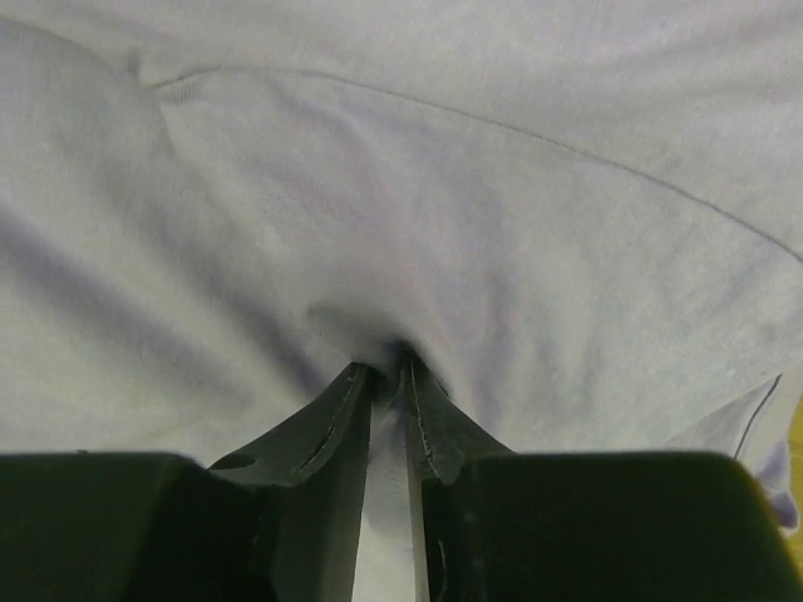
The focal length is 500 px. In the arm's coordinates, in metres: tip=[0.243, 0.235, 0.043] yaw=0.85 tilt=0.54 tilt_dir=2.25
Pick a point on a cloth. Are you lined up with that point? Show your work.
Cloth: pixel (257, 193)
Spot straight below the gripper: (384, 354)
Gap right in the image ≈ -0.034 m
Gap up in the image ≈ 0.051 m
Image right, in the arm's axes = (cos(yaw), sin(yaw)) = (cos(0.85), sin(0.85)) = (0.660, 0.751)
Image up, in the arm's axes = (-sin(yaw), cos(yaw)) = (-0.751, 0.660)
Move = gap right × image right + gap up × image up = -0.034 × (0.660, 0.751) + 0.051 × (-0.751, 0.660) = (-0.061, 0.008) m
Target = tip + move = (0.243, 0.235) + (-0.061, 0.008) = (0.182, 0.243) m
Length of the move = √((-0.061)² + 0.008²) = 0.062 m
Lined up (within 0.02 m)? 0.062 ≥ 0.02, so no
